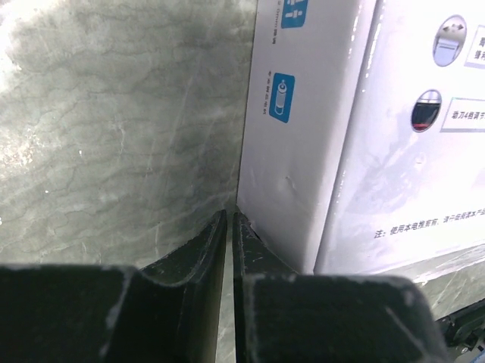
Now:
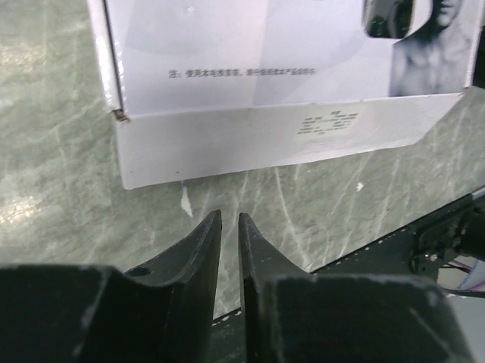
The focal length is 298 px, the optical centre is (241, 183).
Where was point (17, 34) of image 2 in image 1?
[146, 122]
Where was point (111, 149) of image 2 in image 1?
hidden
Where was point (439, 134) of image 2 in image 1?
out of view
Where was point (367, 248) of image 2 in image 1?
hidden
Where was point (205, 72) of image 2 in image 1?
[408, 226]
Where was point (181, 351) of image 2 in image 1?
on the gripper
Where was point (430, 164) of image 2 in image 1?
out of view
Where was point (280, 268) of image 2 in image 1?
on the gripper
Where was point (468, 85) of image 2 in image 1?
out of view
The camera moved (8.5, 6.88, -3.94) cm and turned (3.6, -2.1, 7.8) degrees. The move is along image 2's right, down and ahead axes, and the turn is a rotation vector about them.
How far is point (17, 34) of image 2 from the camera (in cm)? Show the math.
Same point in image 1: (146, 122)
Lens distortion: small
Without the rotation = (146, 122) rotated by (-3.6, 2.1, -7.8) degrees = (153, 154)
Disparity in x = 153 - 17 = 136 px
Pixels from centre = 153 - 241 = -88 px
Depth = (focal length * move right - pixels from centre * move ahead) / disparity = (298 * 8.5 - (-88) * (-3.94)) / 136 = (2533 - 346.72) / 136 = 2186.28 / 136 = 16.1 cm
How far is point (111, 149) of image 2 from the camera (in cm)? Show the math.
Same point in image 1: hidden, so can't triangulate
Estimated depth ≈ 19.3 cm
